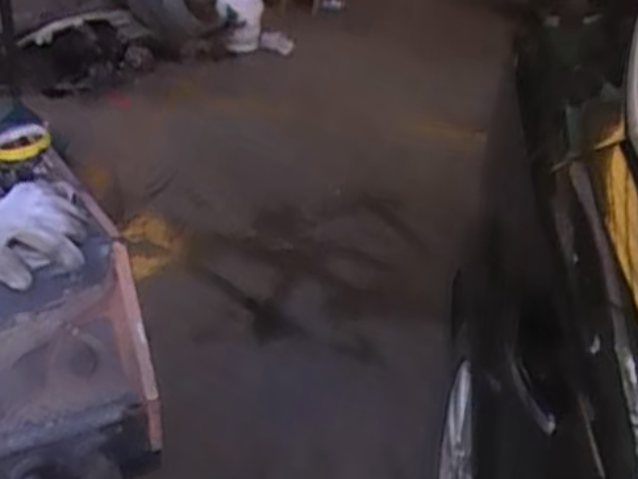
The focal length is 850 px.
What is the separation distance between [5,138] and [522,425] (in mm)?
1112

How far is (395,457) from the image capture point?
2114 mm

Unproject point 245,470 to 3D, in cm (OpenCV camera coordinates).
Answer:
(-18.3, 57.4, 211.7)

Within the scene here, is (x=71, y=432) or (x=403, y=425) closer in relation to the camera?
(x=71, y=432)

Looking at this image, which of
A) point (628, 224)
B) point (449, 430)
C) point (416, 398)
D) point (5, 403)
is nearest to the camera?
point (5, 403)

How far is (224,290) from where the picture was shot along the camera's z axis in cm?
291.2

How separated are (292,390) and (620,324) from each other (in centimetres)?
97.2

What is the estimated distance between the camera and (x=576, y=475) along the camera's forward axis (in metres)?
1.616

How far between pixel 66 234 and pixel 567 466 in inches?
42.08

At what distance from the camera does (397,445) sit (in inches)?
84.25

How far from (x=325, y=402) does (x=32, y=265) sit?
1468mm

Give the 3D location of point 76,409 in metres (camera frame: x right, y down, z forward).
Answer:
(-0.306, 0.215, 1.072)

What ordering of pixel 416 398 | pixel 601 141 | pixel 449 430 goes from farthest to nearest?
1. pixel 416 398
2. pixel 449 430
3. pixel 601 141

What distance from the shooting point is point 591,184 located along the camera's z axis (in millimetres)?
1529

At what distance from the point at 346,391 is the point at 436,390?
0.826 ft

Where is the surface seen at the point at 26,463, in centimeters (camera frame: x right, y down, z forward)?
(-35.9, 27.6, 104.2)

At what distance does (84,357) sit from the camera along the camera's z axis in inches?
42.88

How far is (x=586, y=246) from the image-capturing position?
1.731 m

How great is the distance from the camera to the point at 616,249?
1.651 metres

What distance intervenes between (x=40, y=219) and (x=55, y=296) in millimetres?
102

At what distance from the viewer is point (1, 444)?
102.8cm

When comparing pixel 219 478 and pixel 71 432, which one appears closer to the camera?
pixel 71 432
